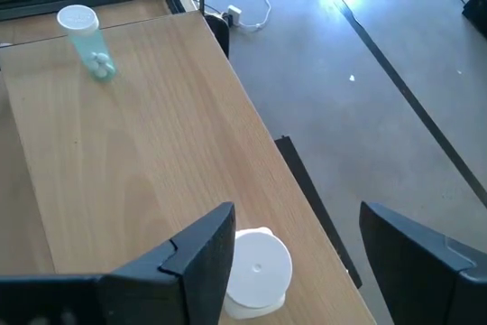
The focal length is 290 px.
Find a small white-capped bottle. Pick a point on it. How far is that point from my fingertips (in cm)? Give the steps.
Where the fingertips would meet: pixel (302, 213), depth ~ 10.9 cm
Small white-capped bottle: pixel (77, 18), depth ~ 21.8 cm
Ahead = object depth - fingertip depth = 21.8 - 10.9 = 10.9 cm
Right of the fingertips ~ -15.9 cm
Down from the fingertips ~ -12.8 cm
Total distance = sqrt(ahead**2 + right**2 + down**2) = sqrt(10.9**2 + (-15.9)**2 + (-12.8)**2) = 23.1 cm
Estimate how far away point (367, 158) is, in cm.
151.4
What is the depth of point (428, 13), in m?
2.116
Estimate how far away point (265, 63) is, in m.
1.630
